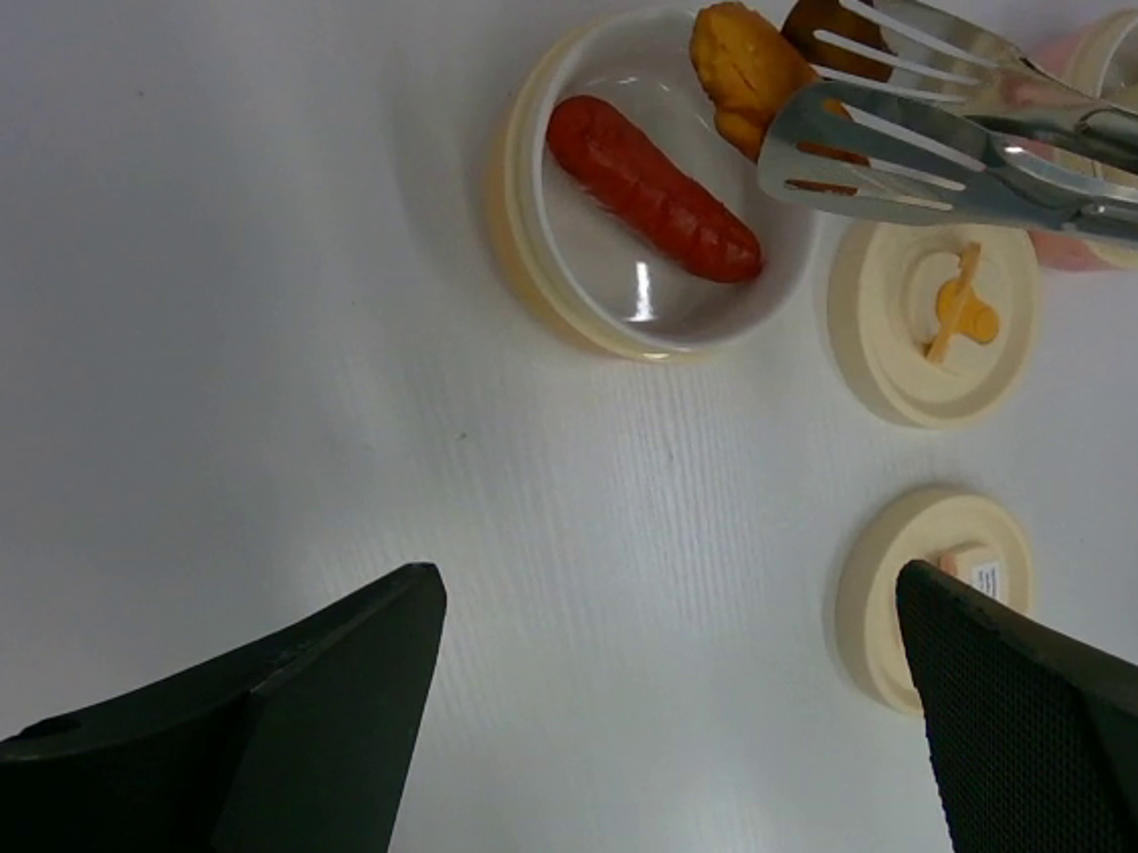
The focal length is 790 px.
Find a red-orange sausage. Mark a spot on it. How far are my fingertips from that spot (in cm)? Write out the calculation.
Where the fingertips would meet: pixel (662, 582), depth ~ 14.9 cm
Red-orange sausage: pixel (599, 146), depth ~ 24.6 cm
Forward = object depth - fingertip depth = 24.6 - 14.9 = 9.7 cm
Right of the fingertips ~ -1.9 cm
Down from the fingertips ~ -12.4 cm
Straight-line distance = sqrt(forward**2 + right**2 + down**2) = sqrt(9.7**2 + (-1.9)**2 + (-12.4)**2) = 15.9 cm
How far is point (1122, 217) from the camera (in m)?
0.205
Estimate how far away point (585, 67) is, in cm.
25.5
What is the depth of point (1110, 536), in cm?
46.4
